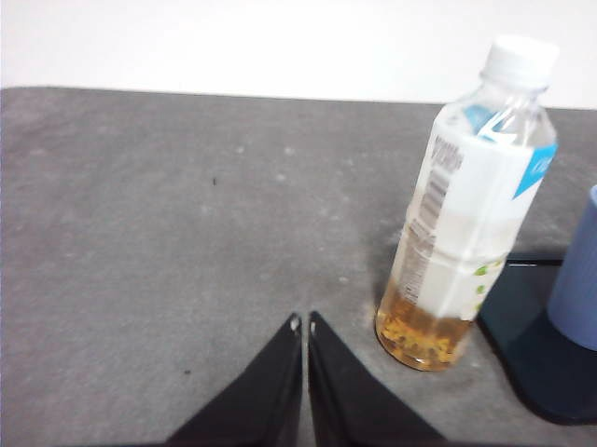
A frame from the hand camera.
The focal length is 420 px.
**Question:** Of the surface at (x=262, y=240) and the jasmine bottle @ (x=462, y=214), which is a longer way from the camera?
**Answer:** The surface at (x=262, y=240)

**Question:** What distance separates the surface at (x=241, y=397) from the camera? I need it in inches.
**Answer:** Roughly 3.1 inches

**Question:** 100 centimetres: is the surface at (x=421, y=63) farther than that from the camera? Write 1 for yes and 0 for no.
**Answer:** 0

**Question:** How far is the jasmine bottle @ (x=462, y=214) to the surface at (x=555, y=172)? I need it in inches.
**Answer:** Roughly 17.5 inches

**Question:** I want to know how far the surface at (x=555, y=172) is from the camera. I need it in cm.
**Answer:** Roughly 57.8 centimetres

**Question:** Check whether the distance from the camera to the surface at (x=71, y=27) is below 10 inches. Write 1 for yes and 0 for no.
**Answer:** 0

